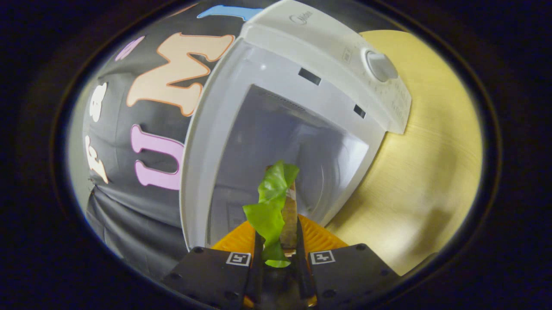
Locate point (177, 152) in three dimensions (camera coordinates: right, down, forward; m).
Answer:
(-0.341, -0.022, 0.386)

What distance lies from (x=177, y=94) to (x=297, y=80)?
426 mm

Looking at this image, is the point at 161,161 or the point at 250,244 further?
the point at 161,161

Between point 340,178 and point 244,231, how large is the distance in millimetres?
156

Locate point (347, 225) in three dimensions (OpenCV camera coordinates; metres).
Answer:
(0.117, 0.126, 0.182)

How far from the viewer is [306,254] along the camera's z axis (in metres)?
0.064

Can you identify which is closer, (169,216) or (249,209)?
(249,209)

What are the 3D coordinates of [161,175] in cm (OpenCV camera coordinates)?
(-42.2, 7.2, 37.1)

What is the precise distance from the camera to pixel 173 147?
37.4 cm

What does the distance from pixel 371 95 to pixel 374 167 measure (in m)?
0.131

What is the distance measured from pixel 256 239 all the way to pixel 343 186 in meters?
0.150

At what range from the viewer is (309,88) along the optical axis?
10.5cm

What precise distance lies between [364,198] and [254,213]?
175 millimetres

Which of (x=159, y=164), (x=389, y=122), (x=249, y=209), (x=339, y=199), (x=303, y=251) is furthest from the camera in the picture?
(x=159, y=164)

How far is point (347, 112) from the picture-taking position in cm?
13.0

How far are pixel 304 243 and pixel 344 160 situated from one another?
0.490 feet

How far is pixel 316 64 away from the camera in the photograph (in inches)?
3.32

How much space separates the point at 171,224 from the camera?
0.385 m

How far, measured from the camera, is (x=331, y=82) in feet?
0.335

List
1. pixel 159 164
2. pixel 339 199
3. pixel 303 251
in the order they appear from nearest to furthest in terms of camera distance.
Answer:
pixel 303 251 → pixel 339 199 → pixel 159 164

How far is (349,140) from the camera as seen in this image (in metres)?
0.185

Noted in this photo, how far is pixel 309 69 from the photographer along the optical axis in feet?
0.298

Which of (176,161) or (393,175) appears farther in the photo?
(176,161)
